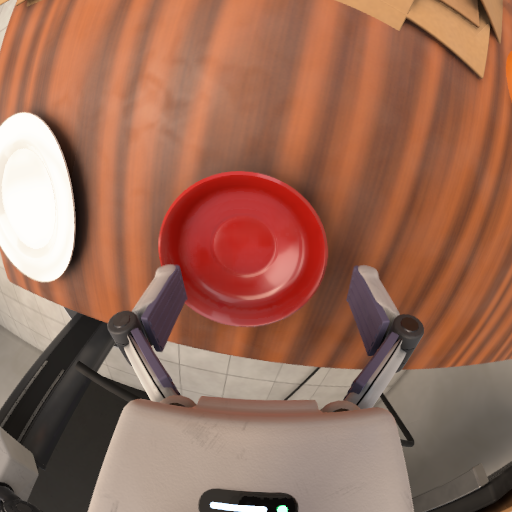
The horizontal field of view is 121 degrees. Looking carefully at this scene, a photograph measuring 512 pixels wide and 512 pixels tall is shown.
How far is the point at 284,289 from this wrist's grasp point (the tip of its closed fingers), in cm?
4.6

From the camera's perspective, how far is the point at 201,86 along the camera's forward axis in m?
0.131

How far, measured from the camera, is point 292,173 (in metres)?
0.155

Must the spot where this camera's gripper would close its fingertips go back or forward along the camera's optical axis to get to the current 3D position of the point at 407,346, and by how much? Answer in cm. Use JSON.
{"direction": "back", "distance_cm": 5.5}

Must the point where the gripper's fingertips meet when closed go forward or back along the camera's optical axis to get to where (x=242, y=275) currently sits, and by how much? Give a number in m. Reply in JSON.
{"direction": "forward", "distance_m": 0.046}

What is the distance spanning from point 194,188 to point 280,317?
0.343ft

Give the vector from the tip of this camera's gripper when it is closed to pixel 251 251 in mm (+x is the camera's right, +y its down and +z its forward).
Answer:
(-9, -18, 38)

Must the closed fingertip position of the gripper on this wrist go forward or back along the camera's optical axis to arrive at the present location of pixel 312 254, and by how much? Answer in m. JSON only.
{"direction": "forward", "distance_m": 0.022}

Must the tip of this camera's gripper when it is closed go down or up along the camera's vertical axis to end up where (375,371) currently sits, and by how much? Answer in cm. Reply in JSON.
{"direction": "down", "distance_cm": 2.4}

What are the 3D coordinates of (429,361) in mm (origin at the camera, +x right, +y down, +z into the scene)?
(223, 136, 235)

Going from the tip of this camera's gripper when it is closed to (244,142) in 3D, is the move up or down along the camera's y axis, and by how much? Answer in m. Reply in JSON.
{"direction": "up", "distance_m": 0.090}

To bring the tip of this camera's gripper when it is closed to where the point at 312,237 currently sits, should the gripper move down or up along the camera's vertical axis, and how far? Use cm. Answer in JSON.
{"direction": "up", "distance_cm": 2.7}

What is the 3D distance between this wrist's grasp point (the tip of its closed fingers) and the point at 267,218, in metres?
0.048

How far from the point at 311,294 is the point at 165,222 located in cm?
10.5

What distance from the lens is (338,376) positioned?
1.330m

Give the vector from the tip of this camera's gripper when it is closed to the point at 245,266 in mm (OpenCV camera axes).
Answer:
(-14, -7, 44)

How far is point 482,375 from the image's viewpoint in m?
0.701

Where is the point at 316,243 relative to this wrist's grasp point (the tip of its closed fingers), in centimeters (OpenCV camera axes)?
(3.2, -2.3, 1.4)

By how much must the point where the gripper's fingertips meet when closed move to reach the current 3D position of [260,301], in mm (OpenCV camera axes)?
(-2, 20, 47)

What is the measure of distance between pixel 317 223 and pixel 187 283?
0.329 feet
